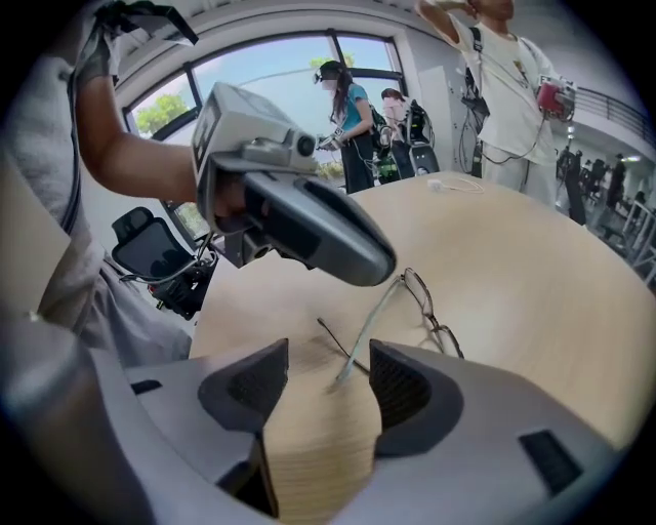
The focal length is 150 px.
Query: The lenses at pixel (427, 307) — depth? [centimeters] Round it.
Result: That's 16 centimeters.
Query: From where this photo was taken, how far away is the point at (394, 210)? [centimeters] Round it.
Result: Maybe 35 centimeters.
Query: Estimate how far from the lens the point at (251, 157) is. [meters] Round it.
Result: It's about 0.11 meters away.
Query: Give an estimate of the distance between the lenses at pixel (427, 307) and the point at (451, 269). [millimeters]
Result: They're about 82 millimeters apart.
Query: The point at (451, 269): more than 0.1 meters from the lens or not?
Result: yep
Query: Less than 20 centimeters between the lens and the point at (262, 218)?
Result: yep
